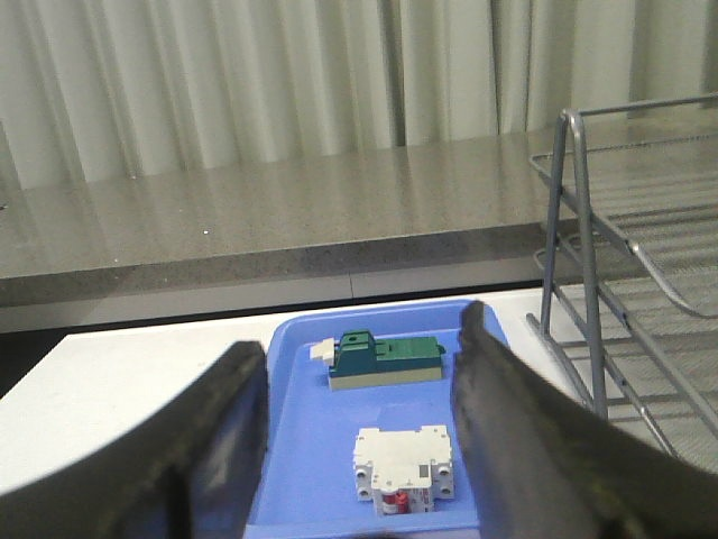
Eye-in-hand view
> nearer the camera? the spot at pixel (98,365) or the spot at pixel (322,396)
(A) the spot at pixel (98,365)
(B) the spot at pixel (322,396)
B
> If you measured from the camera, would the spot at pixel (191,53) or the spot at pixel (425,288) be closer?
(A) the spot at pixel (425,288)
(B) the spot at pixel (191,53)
A
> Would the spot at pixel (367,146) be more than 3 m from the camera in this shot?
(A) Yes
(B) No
B
